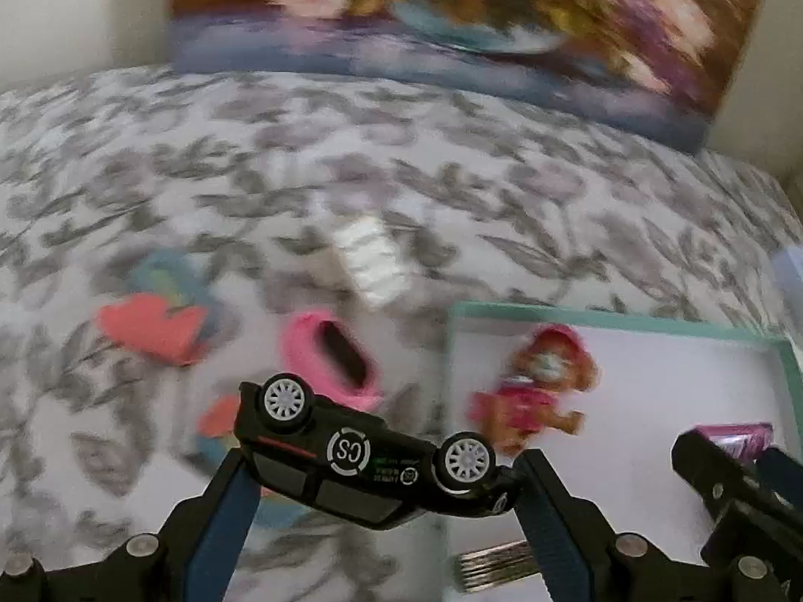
Operator: If both were identical tools, which would look larger to this wrist camera, the comb or the black toy car?
Robot: the black toy car
Operator: If this photo were rotated 180 degrees, which side of the comb would the white clip be on: left or right?
Robot: right
Operator: Interpolating halfway from the comb toward the black toy car, is the new point to the left or right of where you started?
Robot: left
